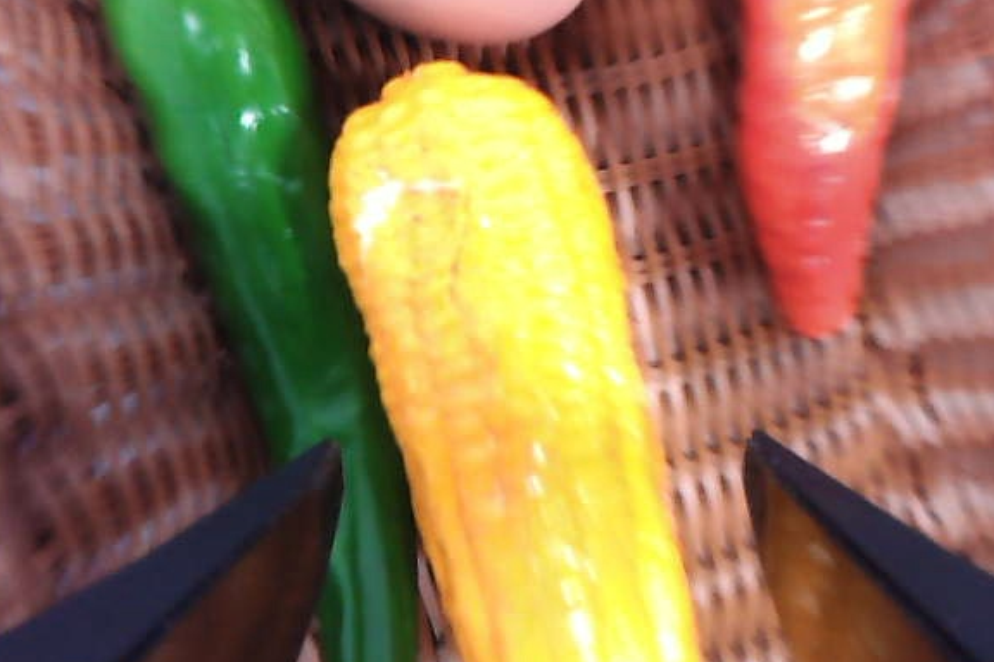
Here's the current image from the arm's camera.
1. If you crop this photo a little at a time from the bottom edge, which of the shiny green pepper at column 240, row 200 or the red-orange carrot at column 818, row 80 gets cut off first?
the shiny green pepper
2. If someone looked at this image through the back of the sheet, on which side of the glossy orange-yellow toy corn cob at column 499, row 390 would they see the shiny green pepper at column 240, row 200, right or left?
right
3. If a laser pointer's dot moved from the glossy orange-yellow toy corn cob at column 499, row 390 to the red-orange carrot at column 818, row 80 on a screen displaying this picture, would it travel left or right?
right
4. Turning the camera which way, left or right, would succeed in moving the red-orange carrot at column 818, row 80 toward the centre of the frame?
right
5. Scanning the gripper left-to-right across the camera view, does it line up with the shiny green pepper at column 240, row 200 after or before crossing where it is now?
before
